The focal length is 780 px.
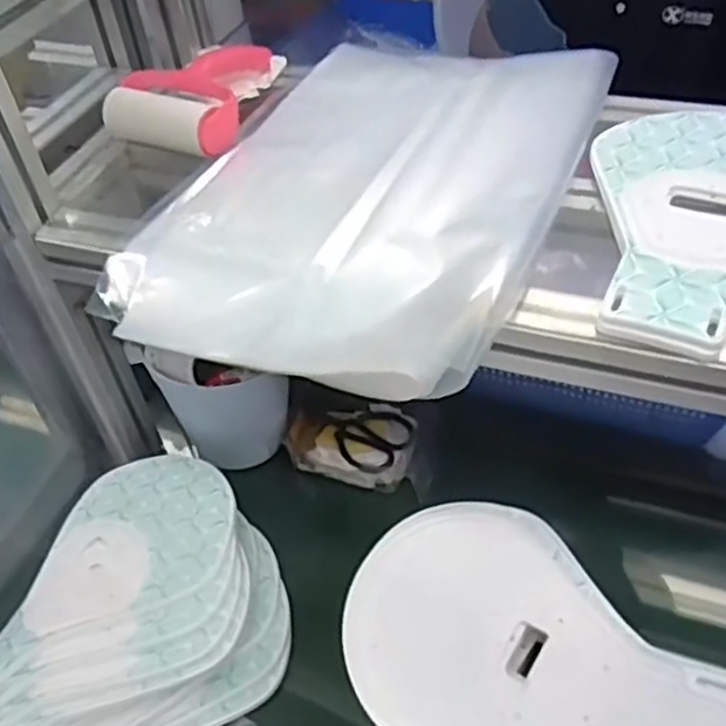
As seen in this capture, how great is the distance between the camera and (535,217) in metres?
0.528

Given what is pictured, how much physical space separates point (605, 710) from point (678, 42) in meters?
0.959

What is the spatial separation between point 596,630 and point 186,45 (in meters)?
0.617

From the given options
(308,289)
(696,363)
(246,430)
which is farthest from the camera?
(246,430)

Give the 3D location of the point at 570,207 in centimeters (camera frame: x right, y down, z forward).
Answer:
(14.9, -11.1, 56.3)

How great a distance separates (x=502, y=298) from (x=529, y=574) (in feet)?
0.696

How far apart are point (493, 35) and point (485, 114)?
23.18 inches

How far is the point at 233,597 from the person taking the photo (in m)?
0.641

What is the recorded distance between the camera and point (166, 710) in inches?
24.72

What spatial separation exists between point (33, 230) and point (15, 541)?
1.076 ft

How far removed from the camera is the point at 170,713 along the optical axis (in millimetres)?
627

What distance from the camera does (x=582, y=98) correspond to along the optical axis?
2.082ft

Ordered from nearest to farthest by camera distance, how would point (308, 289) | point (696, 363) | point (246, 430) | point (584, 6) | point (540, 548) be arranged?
point (696, 363)
point (308, 289)
point (540, 548)
point (246, 430)
point (584, 6)

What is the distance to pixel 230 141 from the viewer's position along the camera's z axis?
25.09 inches

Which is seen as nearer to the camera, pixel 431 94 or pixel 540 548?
pixel 540 548

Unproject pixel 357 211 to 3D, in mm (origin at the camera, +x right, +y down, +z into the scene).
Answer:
(-4, -109, 561)

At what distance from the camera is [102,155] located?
2.154 ft

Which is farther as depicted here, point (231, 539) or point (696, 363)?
point (231, 539)

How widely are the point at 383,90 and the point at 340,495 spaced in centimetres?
39.6

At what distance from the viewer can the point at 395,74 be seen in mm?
690

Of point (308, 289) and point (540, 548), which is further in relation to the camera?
point (540, 548)

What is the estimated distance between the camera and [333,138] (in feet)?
2.039

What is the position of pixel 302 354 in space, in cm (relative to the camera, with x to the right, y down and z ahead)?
(-3.8, -0.5, 48.5)
